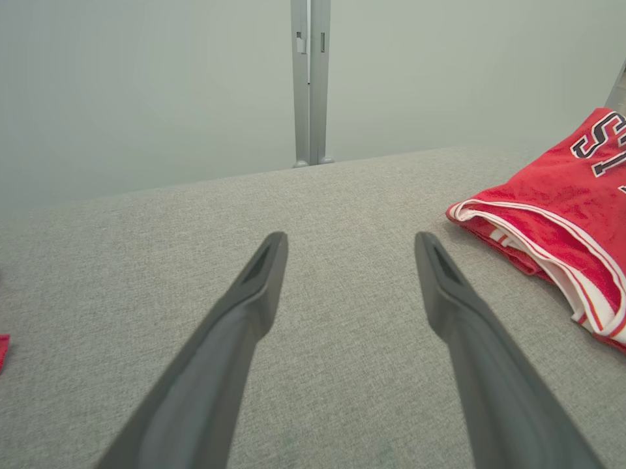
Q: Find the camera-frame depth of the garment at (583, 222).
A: Roughly 0.261 m.
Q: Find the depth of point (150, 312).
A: Roughly 0.227 m.
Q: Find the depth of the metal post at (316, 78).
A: Roughly 0.665 m.
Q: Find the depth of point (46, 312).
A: Roughly 0.228 m.
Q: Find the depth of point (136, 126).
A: Roughly 0.599 m.
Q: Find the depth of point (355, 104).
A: Roughly 0.729 m.
